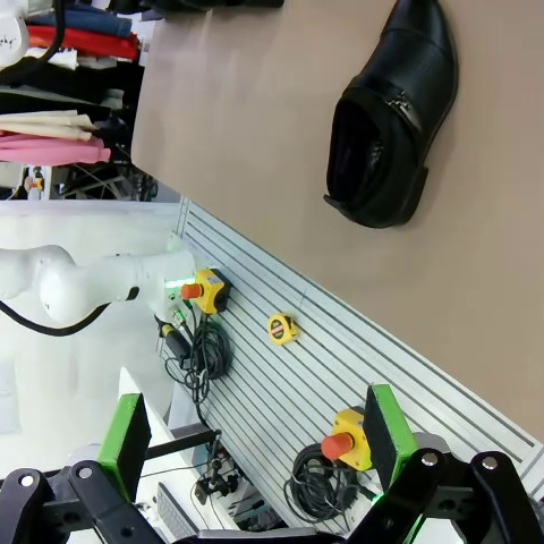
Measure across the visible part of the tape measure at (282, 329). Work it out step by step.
Physical size ≈ 6.0 cm
Edge pixels: (273, 315), (289, 341)
Apparent size = sqrt((289 - 273)^2 + (341 - 315)^2) = 31 px
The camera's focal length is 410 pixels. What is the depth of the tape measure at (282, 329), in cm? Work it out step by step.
Distance = focal length * physical size / apparent size = 410 * 6.0 / 31 = 79.4 cm
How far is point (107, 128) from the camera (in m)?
1.82
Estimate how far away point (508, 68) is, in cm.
30.3
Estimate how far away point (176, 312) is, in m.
1.03
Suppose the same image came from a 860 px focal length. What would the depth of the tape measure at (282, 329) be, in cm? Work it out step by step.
Distance = focal length * physical size / apparent size = 860 * 6.0 / 31 = 166.5 cm
